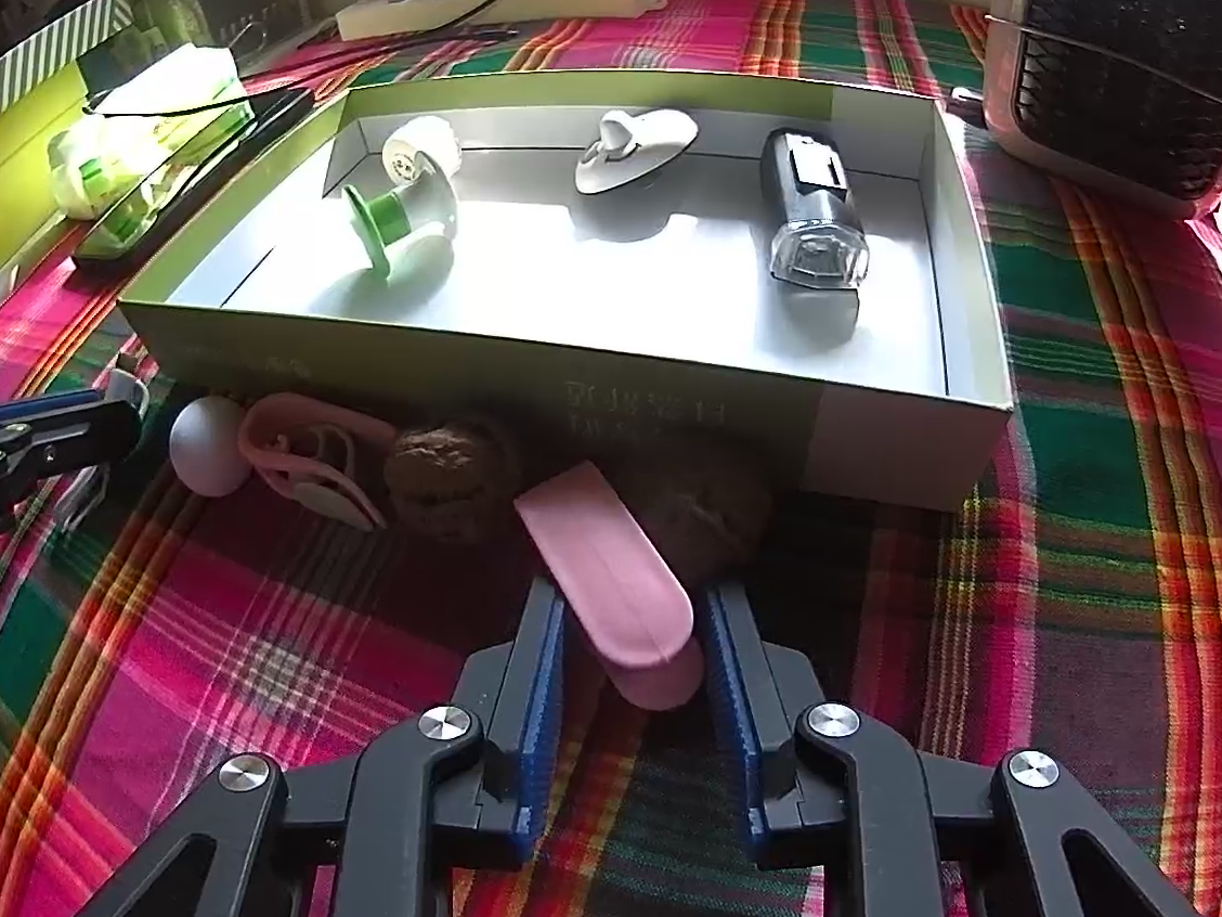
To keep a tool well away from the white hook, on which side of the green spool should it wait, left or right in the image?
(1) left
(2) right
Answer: (1) left
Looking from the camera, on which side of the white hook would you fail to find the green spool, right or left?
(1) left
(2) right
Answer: (2) right
